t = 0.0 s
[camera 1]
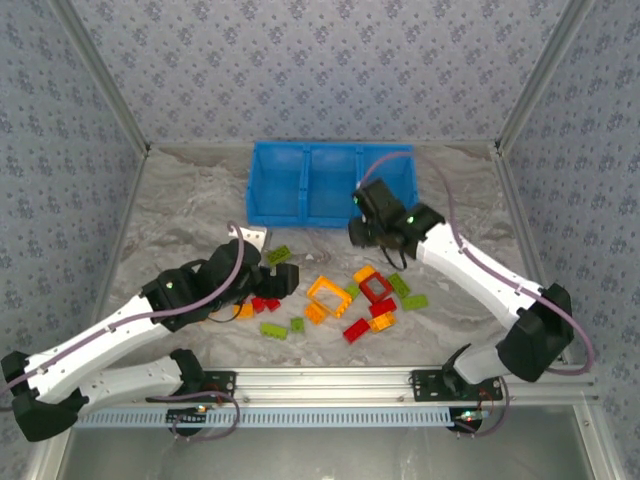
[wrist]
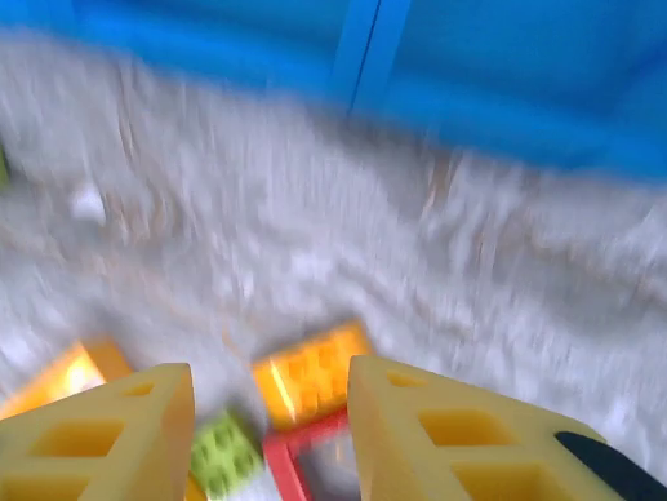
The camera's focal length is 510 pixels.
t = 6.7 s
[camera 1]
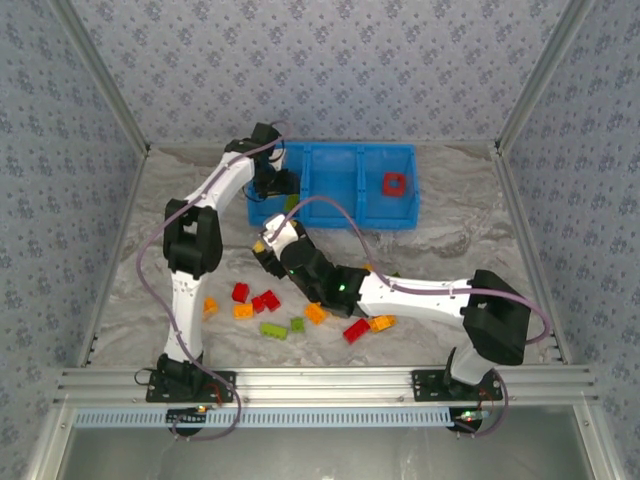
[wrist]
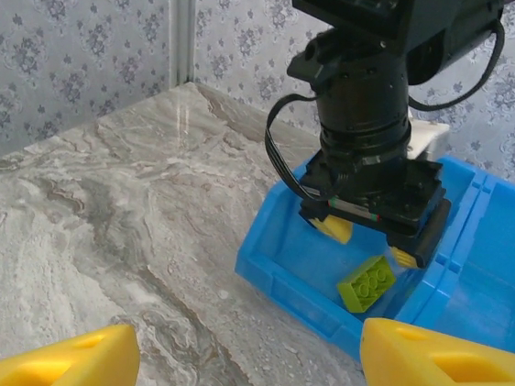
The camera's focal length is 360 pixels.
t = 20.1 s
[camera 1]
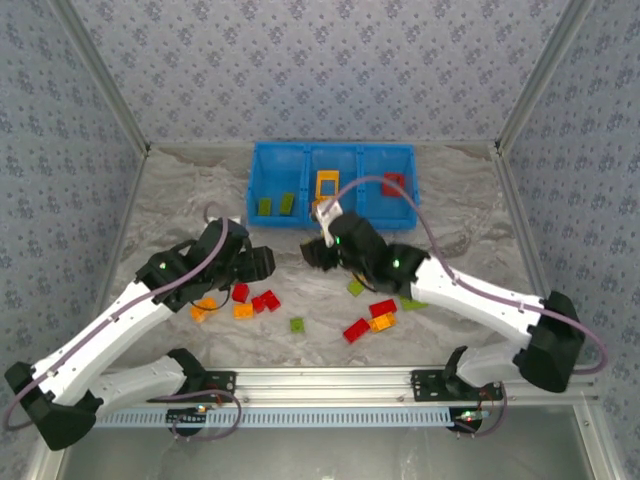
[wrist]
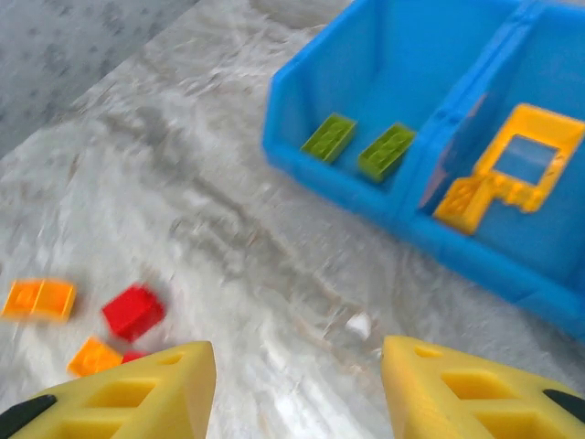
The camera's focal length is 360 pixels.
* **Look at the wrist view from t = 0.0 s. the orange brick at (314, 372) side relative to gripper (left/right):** right
